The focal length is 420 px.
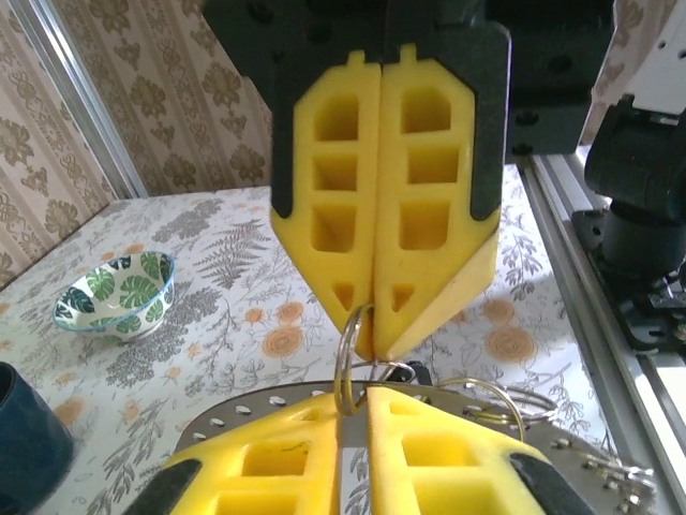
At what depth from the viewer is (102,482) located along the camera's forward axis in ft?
1.011

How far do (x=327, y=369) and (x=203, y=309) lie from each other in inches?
6.94

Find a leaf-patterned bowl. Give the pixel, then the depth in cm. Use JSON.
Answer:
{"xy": [116, 296], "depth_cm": 46.9}

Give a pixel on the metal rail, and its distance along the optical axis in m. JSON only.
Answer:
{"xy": [580, 276], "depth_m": 0.396}

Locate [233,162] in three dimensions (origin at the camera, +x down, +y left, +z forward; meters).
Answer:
(-0.172, 0.204, 0.750)

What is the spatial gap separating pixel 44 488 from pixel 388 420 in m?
0.351

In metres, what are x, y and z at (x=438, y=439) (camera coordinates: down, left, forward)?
(0.030, -0.016, 0.070)

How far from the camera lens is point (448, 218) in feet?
0.284

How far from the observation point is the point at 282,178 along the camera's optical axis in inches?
3.75

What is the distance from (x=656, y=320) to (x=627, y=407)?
83 millimetres

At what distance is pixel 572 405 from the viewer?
0.957 ft

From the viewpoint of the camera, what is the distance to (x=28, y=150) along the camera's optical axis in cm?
63.5

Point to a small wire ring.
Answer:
[347,365]

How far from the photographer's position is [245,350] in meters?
0.395

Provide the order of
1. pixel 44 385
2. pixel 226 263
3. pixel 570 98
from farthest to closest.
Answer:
pixel 226 263 > pixel 44 385 > pixel 570 98

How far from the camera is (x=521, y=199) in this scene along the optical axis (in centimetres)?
52.5

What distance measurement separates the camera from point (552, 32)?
0.344 feet

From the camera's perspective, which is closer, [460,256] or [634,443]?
[460,256]

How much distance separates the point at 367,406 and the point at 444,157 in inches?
2.11

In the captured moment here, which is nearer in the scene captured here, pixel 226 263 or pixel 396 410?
pixel 396 410
